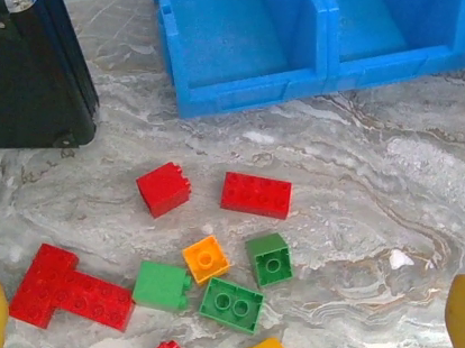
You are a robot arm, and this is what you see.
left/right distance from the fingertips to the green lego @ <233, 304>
0.9 centimetres to the right

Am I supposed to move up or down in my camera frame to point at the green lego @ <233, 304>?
down

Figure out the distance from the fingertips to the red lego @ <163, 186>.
approximately 31.7 centimetres

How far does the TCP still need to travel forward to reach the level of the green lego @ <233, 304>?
approximately 20.7 centimetres

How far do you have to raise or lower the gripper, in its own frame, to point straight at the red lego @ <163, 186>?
14.5 centimetres down

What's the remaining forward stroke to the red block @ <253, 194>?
approximately 28.3 centimetres

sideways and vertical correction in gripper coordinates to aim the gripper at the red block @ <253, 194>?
2.9 centimetres to the right and 15.7 centimetres down

